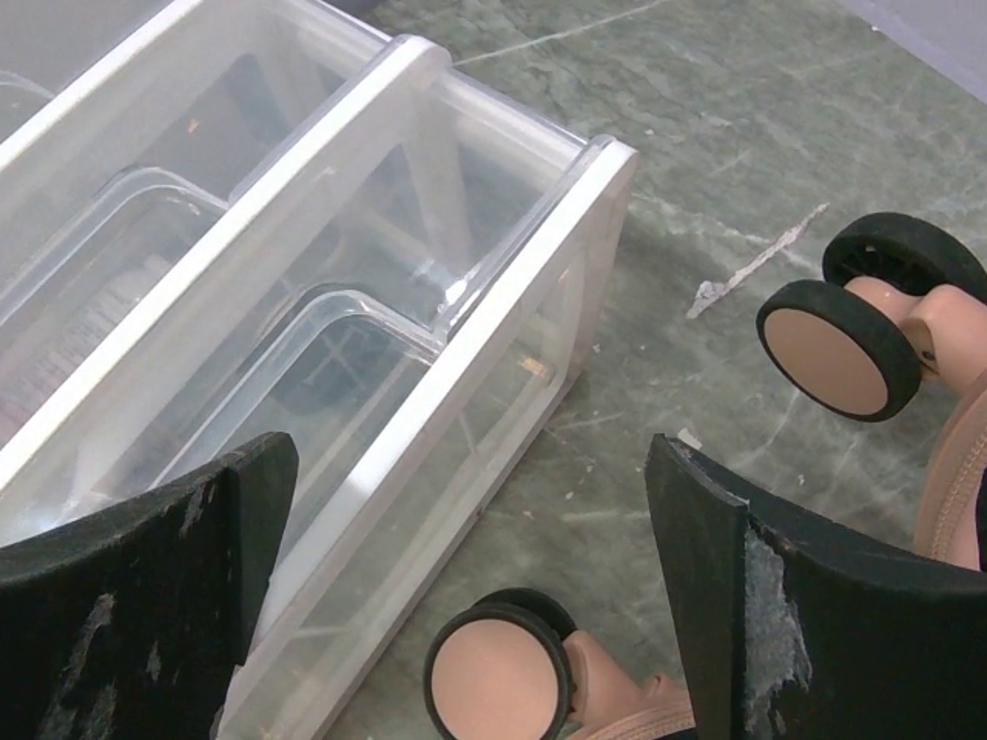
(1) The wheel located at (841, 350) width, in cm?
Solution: about 5cm
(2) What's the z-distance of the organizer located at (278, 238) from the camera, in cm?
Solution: about 18cm
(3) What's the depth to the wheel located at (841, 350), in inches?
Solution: about 8in
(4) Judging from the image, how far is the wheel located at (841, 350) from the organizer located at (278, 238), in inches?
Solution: about 7in
